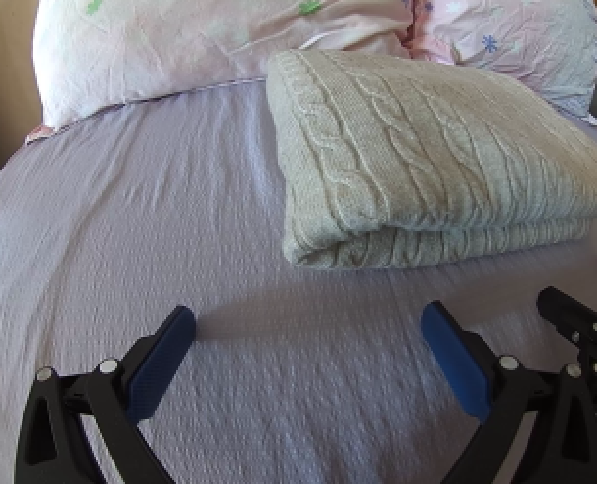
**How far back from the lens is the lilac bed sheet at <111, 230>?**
15 centimeters

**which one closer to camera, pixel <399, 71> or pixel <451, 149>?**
pixel <451, 149>

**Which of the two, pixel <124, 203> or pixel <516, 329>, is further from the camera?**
pixel <124, 203>

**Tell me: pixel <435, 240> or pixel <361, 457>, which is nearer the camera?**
pixel <361, 457>

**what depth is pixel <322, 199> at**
9 centimeters

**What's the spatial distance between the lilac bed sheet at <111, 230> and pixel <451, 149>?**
20 centimeters

